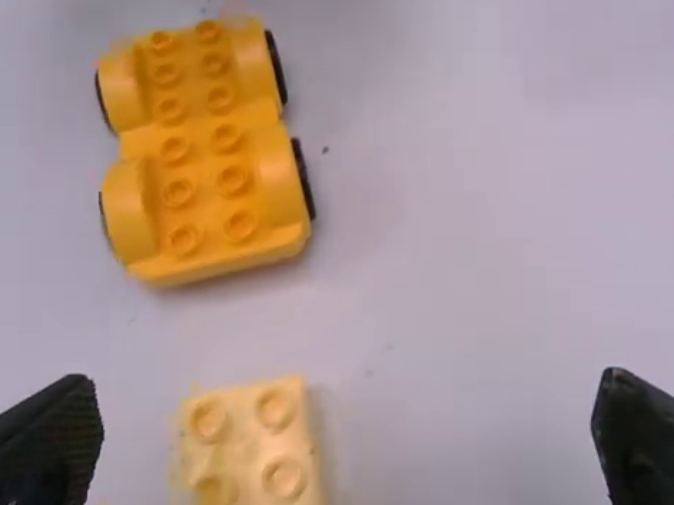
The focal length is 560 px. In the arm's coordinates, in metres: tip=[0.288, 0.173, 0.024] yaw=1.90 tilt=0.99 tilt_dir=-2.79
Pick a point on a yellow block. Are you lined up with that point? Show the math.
Yellow block: at (255, 465)
Going straight down, the gripper lands at: (355, 452)
Offset right in the image ≈ -0.024 m
Offset up in the image ≈ -0.006 m
Image right, in the arm's axes = (cos(yaw), sin(yaw)) = (cos(1.90), sin(1.90)) = (-0.323, 0.946)
Image up, in the arm's axes = (-sin(yaw), cos(yaw)) = (-0.946, -0.323)
Move = offset right × image right + offset up × image up = -0.024 × (-0.323, 0.946) + (-0.006) × (-0.946, -0.323) = (0.013, -0.021) m
Target = tip + move = (0.288, 0.173) + (0.013, -0.021) = (0.301, 0.152) m
Distance to move = √(0.013² + (-0.021)²) = 0.025 m
Lined up (within 0.02 m)? 0.025 ≥ 0.02, so no
